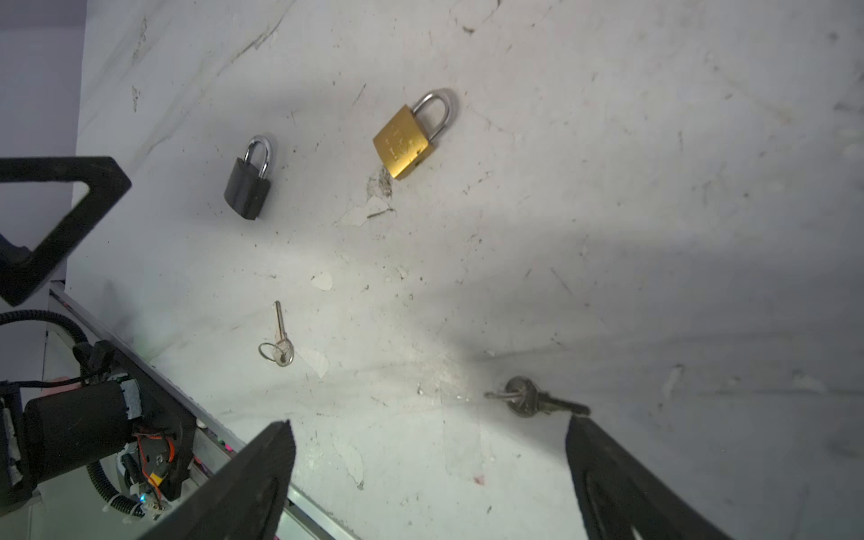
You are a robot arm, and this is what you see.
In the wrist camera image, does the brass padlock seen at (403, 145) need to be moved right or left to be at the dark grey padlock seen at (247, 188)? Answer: left
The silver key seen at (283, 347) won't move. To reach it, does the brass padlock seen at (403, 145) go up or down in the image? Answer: down
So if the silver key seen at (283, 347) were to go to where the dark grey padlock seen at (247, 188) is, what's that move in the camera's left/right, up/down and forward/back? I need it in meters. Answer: 0.026m left, 0.099m up, 0.004m forward
